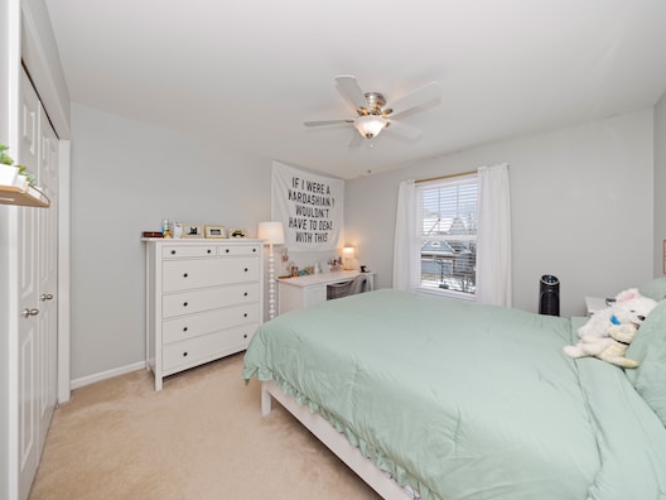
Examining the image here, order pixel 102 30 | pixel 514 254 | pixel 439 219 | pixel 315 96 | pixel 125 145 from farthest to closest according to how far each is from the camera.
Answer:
pixel 439 219 → pixel 514 254 → pixel 125 145 → pixel 315 96 → pixel 102 30

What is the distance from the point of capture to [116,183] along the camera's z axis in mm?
2450

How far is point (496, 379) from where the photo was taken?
1153mm

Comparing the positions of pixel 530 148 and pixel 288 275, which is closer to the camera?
pixel 530 148

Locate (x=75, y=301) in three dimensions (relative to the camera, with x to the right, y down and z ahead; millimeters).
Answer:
(-2230, 441, 2296)

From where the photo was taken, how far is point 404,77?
1.83 meters

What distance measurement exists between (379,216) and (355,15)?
3.02 meters

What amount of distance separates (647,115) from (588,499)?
3.15 m

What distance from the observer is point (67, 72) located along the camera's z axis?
1.81 metres

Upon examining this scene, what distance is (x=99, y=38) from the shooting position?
4.97 feet

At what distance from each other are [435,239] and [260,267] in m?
2.37

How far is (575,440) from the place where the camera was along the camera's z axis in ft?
2.69

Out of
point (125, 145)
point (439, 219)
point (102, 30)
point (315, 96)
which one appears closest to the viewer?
point (102, 30)

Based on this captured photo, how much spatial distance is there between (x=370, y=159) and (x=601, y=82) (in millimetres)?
2201

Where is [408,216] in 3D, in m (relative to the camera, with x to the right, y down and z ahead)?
(1.07, -0.48, 3.84)

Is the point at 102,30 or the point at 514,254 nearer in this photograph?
the point at 102,30

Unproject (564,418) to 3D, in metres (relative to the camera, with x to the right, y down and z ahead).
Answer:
(0.76, 0.56, 0.90)

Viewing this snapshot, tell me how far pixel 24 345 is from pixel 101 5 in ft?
5.51

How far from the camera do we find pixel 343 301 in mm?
2440

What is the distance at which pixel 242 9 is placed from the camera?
1333 millimetres

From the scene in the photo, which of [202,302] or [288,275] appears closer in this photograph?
[202,302]

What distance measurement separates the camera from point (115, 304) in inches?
98.3

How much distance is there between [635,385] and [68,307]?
3.45 m
